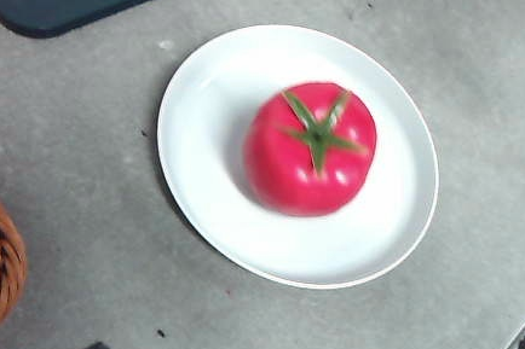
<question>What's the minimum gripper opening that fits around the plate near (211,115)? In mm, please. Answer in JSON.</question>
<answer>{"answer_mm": 190}</answer>
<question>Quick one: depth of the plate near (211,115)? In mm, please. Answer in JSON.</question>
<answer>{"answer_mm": 354}</answer>
